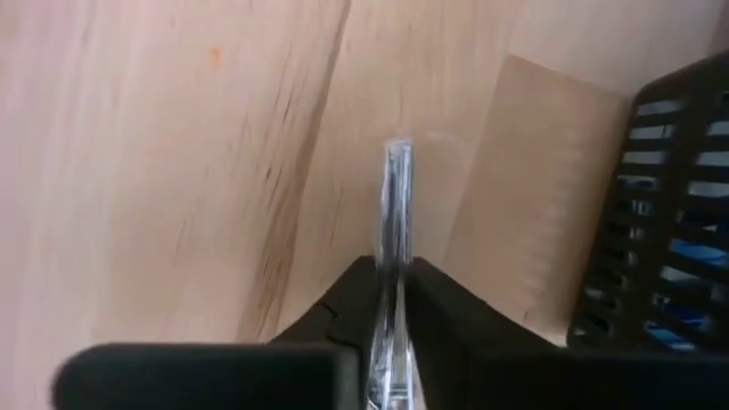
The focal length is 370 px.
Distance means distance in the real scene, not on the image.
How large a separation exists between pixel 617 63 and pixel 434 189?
0.230ft

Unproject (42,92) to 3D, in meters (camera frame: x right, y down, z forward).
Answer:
(-0.076, -0.028, 0.088)

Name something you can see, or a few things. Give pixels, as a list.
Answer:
- thin clear-wrapped toiletry (395, 205)

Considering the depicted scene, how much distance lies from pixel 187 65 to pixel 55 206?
4.9 cm

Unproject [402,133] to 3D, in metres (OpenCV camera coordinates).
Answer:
(0.012, -0.021, 0.105)

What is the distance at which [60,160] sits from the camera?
0.09m

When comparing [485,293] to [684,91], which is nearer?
[684,91]

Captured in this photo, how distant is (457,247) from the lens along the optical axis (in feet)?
0.38

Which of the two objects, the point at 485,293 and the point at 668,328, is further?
the point at 485,293

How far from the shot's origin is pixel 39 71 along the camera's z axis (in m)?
0.09

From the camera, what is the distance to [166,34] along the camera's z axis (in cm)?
9.1

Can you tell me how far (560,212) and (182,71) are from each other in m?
0.12

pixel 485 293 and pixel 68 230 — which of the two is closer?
pixel 68 230

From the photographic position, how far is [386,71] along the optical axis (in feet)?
0.33

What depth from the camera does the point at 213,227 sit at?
10.0cm

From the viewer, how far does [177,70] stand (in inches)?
3.63

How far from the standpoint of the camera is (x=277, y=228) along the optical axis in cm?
10.3

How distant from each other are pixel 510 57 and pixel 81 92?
114 millimetres
